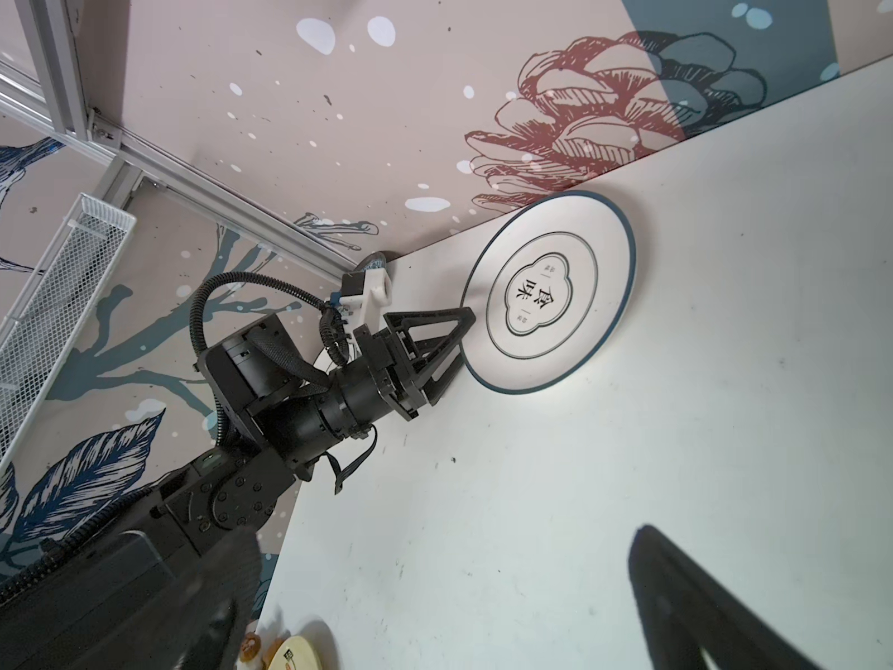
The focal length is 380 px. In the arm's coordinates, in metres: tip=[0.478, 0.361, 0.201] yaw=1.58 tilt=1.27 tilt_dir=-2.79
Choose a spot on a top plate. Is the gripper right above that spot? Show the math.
Top plate: at (549, 285)
Going straight down, the gripper lands at: (700, 586)
Offset right in the picture: about -0.038 m
Offset up in the picture: about 0.218 m
Picture right, in the arm's axes = (cos(yaw), sin(yaw)) = (cos(1.58), sin(1.58)) = (-0.009, 1.000)
Picture up, in the arm's axes = (-sin(yaw), cos(yaw)) = (-1.000, -0.009)
Move = offset right * picture right + offset up * picture up = -0.038 * (-0.009, 1.000) + 0.218 * (-1.000, -0.009) = (-0.218, -0.040) m
Target = tip + move = (0.478, 0.361) + (-0.218, -0.040) = (0.260, 0.321) m
Length of the move = sqrt((-0.218)^2 + (-0.040)^2) = 0.222 m
Lined up (within 0.02 m)? 0.222 >= 0.02, so no
